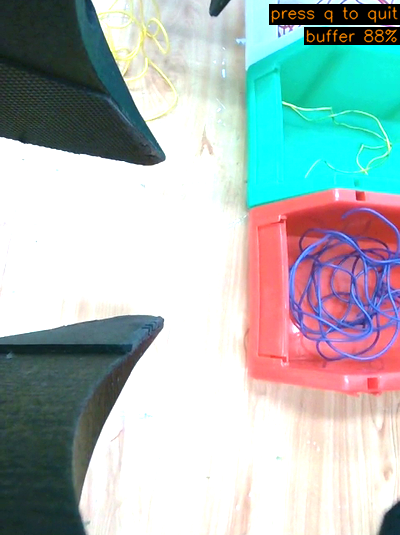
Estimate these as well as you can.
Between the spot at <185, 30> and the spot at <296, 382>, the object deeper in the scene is the spot at <185, 30>.
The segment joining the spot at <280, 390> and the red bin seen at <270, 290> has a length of 8.4 cm.
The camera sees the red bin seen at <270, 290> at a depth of 24.4 cm.
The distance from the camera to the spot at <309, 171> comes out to 30.8 cm.
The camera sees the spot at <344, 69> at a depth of 26.9 cm.
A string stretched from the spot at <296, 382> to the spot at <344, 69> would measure 23.5 cm.
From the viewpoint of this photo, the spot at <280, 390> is 27.3 cm away.
